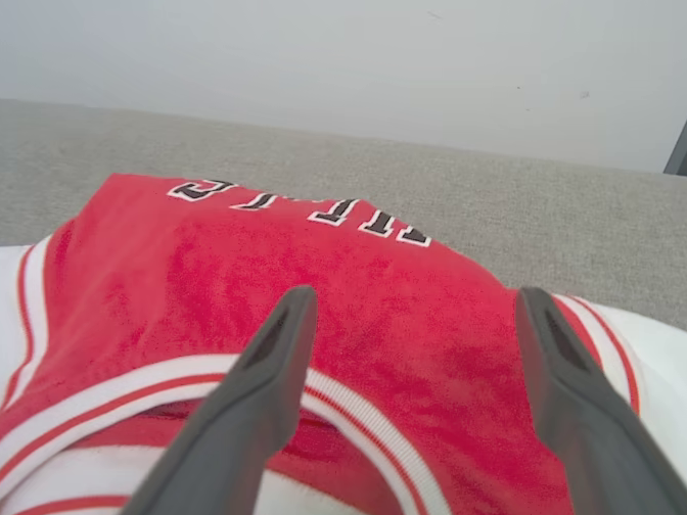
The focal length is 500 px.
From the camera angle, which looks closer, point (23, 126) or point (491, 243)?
point (491, 243)

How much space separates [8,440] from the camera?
165mm

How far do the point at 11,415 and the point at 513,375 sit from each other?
6.34 inches

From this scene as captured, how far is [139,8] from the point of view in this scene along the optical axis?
1.714ft

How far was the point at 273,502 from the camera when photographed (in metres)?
0.169

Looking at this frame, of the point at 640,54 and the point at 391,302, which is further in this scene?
the point at 640,54

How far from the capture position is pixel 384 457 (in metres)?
0.167

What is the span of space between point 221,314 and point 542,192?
22.1cm

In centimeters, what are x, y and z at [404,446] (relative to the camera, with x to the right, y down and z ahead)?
(2.0, 6.2, 17.0)

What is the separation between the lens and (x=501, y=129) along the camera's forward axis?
509mm

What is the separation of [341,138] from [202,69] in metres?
0.263

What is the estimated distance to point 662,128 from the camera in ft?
1.504

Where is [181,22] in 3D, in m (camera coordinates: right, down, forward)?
(-0.166, -0.241, 0.521)

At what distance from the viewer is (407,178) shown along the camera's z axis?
33.5cm

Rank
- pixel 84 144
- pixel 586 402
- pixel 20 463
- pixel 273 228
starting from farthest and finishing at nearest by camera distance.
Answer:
1. pixel 84 144
2. pixel 273 228
3. pixel 20 463
4. pixel 586 402

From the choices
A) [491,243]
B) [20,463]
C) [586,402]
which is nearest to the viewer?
[586,402]

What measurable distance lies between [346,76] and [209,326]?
0.393m

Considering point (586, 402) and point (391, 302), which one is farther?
point (391, 302)

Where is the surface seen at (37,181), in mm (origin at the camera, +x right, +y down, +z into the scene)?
(-211, -54, 373)

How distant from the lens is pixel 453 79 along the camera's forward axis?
48.3 centimetres

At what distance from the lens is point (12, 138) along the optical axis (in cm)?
42.0

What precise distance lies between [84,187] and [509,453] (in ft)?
1.046

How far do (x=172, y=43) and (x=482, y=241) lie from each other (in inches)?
16.89
